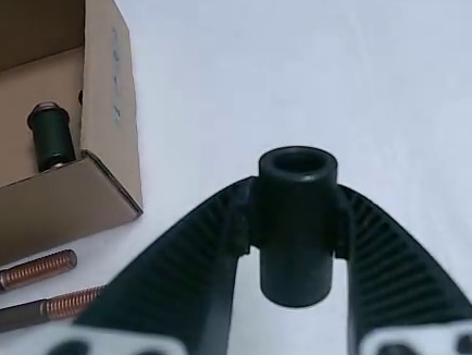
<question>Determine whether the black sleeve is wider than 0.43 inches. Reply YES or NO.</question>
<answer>YES</answer>
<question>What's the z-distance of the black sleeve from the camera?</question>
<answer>roughly 4.8 inches</answer>
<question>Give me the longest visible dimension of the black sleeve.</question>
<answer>roughly 1.6 inches</answer>
